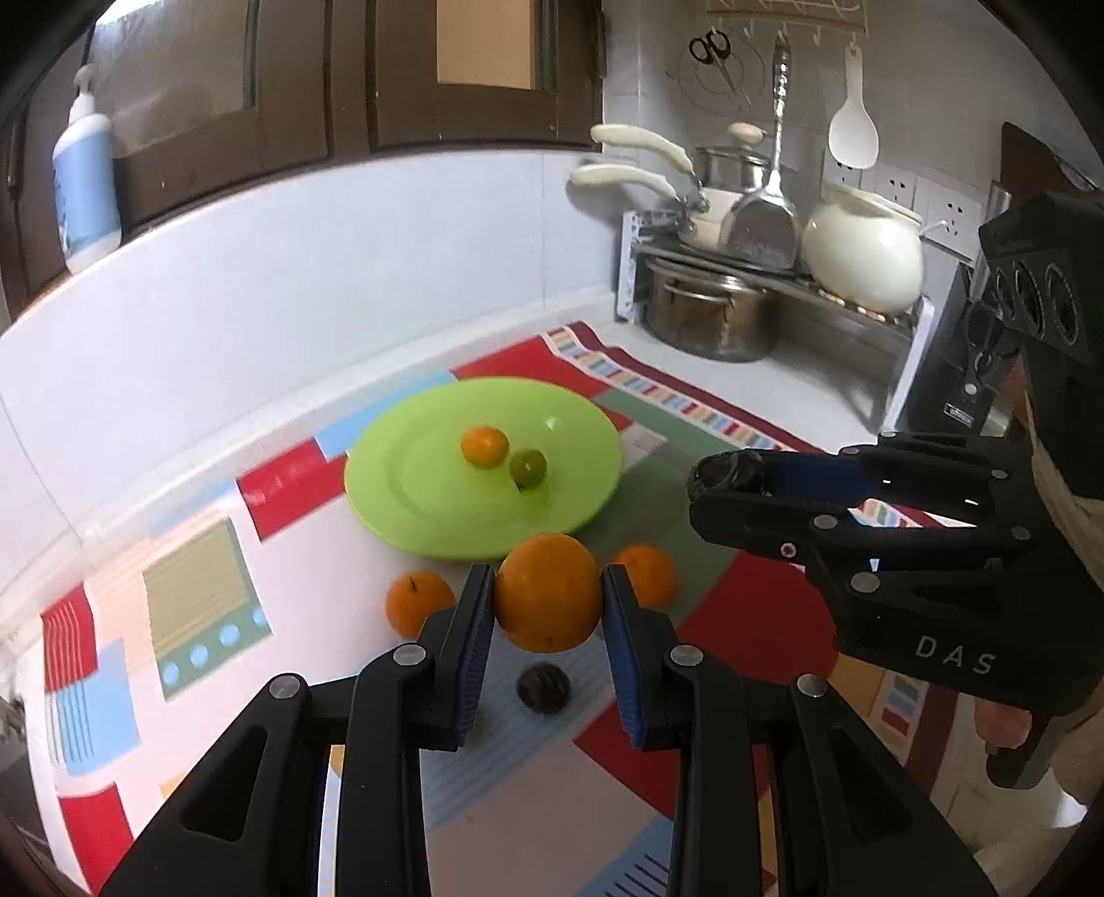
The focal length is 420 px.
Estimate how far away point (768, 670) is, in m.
0.20
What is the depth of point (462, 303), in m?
0.42
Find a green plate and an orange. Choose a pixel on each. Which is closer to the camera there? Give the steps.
Green plate: at (412, 487), depth ≈ 31.1 cm
Orange: at (546, 584), depth ≈ 10.7 cm
Compare the depths: 10.7 < 31.1
Closer: orange
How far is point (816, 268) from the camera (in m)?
0.36
